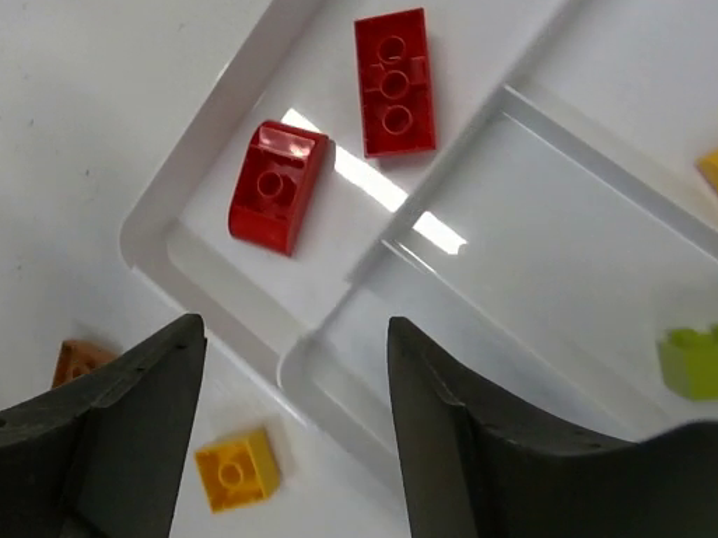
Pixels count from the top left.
> If this image loads line by line from the top down, which of the yellow brick seen at (238, 468) or the red lego seen at (391, 41) appears on screen first?
the red lego
> Which side edge of the image does the yellow brick seen at (238, 468) manage to be nearer to than the red lego seen at (391, 41), right or left?
left
> Copying the photo's arrangement of the red lego seen at (391, 41) and the yellow brick seen at (238, 468) onto a shelf, which side would the yellow brick seen at (238, 468) occupy, right or left?
left
> Scanning the photo from top to bottom, do you reach the yellow brick seen at (238, 468) after the red lego seen at (391, 41)?
yes
